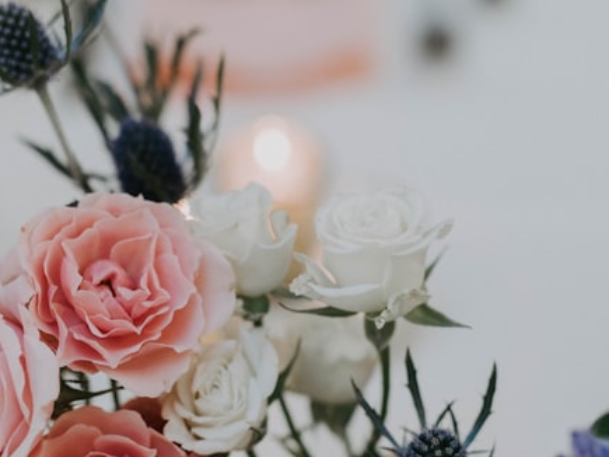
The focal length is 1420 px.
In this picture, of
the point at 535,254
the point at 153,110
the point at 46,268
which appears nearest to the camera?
the point at 46,268

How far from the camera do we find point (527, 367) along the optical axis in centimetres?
92

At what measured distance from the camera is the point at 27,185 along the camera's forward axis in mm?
1102

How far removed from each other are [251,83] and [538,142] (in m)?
0.24

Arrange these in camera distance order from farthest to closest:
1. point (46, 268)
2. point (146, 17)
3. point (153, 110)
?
point (146, 17) > point (153, 110) > point (46, 268)

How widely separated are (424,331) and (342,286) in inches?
19.4

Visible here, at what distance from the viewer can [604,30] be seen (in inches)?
48.3

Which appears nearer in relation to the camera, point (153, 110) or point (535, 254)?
point (153, 110)

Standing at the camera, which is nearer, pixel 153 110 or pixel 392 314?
pixel 392 314

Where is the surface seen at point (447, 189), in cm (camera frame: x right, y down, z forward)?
(11, -3, 110)

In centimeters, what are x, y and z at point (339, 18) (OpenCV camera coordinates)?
(3, -18, 122)

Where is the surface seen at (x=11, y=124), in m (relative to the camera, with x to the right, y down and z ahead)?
(-0.24, -0.08, 1.15)

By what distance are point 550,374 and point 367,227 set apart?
475mm

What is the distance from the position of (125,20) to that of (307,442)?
677mm

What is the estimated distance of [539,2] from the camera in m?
1.26

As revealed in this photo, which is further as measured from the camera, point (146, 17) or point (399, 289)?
point (146, 17)

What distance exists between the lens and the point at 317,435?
606 millimetres

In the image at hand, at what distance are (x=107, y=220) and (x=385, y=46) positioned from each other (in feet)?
2.58

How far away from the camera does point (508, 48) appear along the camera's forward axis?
1.21 metres

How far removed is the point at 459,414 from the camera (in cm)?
61

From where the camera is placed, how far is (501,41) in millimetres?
1217

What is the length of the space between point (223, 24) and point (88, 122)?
15 centimetres

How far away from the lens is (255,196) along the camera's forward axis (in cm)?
47
